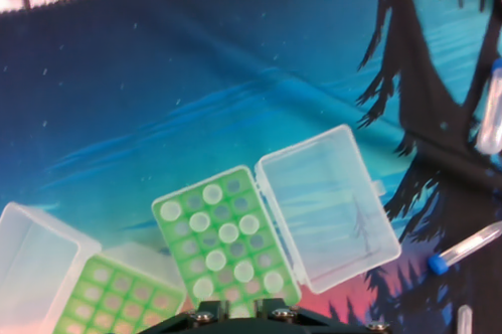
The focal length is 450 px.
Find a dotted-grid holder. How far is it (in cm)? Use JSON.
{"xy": [215, 225], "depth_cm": 36.9}
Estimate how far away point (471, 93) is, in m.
0.515
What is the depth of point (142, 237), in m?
0.505
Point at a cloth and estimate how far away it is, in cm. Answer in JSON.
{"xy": [104, 99], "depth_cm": 50.3}
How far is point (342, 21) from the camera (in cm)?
51.1
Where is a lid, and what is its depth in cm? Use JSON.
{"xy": [316, 185], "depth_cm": 50.9}
